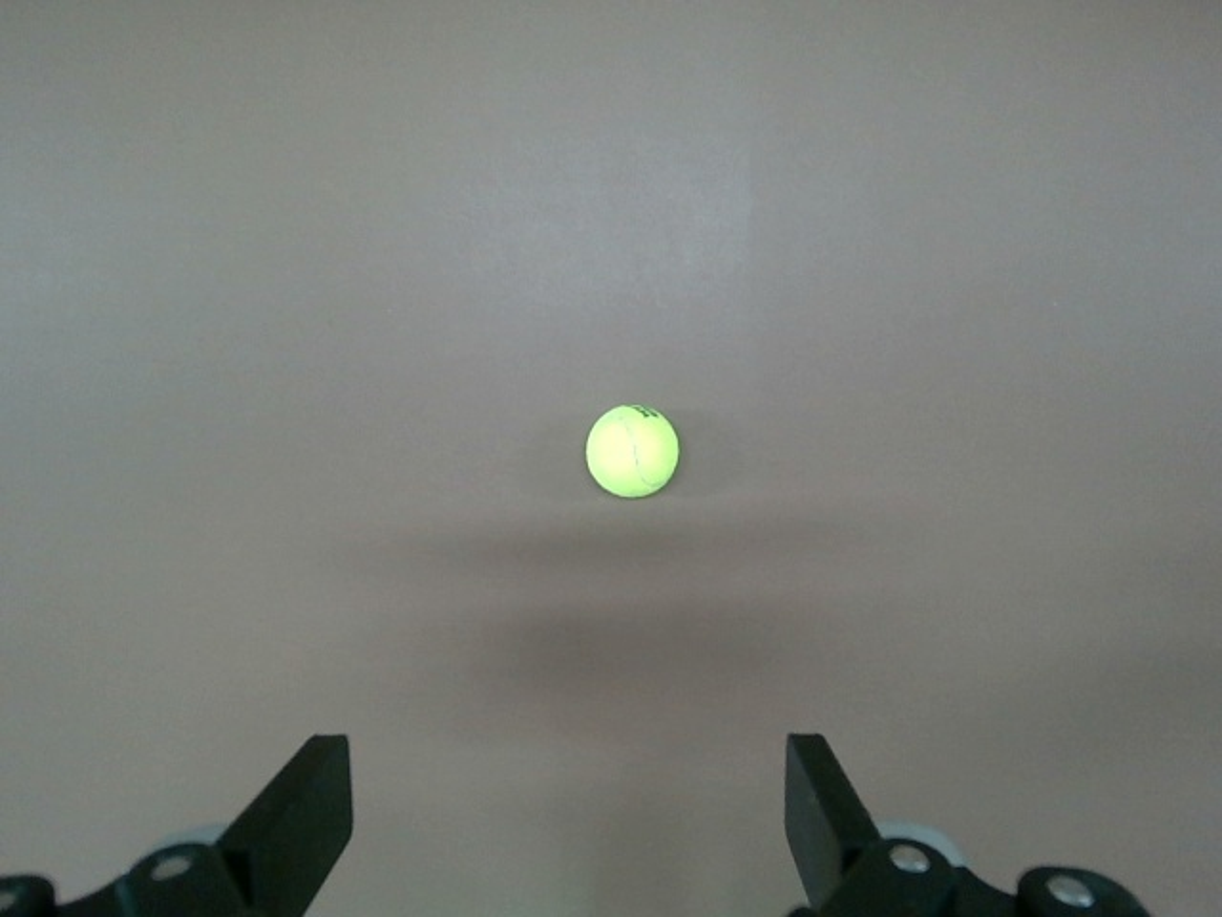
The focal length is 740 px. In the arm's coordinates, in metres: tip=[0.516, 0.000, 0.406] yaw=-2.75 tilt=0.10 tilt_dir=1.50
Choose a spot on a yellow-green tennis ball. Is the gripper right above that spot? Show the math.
Yellow-green tennis ball: at (634, 440)
Going straight down, the gripper lands at: (624, 466)
Gap right in the picture ≈ 0.008 m
Gap up in the picture ≈ 0.018 m
Picture right, in the arm's axes = (cos(yaw), sin(yaw)) = (cos(-2.75), sin(-2.75)) = (-0.924, -0.382)
Picture up, in the arm's axes = (-sin(yaw), cos(yaw)) = (0.382, -0.924)
Move = gap right · picture right + gap up · picture up = 0.008 · (-0.924, -0.382) + 0.018 · (0.382, -0.924) = (-0.001, -0.020) m
Goal = tip + move = (0.516, 0.000) + (-0.001, -0.020) = (0.515, -0.020) m
Length of the move = √((-0.001)² + (-0.020)²) = 0.02002 m
Lined up (within 0.02 m)? 0.02002 ≥ 0.02, so no
